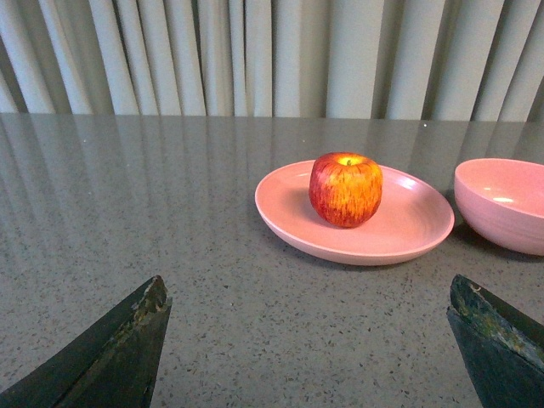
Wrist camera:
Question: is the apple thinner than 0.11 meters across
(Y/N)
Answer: Y

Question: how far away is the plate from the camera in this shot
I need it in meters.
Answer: 0.329 meters

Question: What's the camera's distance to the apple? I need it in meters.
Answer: 0.300 meters

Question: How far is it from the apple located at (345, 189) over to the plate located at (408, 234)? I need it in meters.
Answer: 0.084 meters

